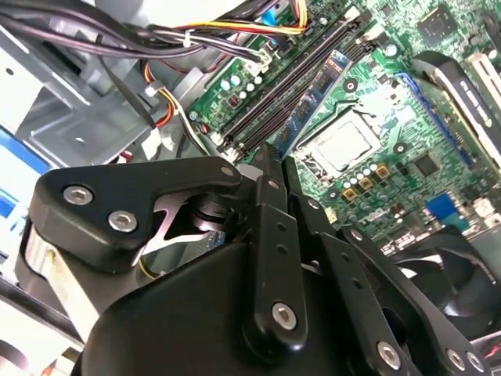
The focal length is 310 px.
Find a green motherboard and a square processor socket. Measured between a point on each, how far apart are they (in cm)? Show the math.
Green motherboard: at (425, 156), depth ≈ 27.9 cm
Square processor socket: at (345, 142), depth ≈ 27.7 cm
Difference in the image plane ≈ 7.4 cm
Depth difference = 27.9 - 27.7 = 0.2 cm
Total distance = sqrt(difference in the image plane^2 + depth difference^2) = sqrt(7.4^2 + 0.2^2) = 7.4 cm
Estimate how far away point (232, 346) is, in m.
0.06
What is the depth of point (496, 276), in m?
0.21
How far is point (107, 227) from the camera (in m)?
0.07
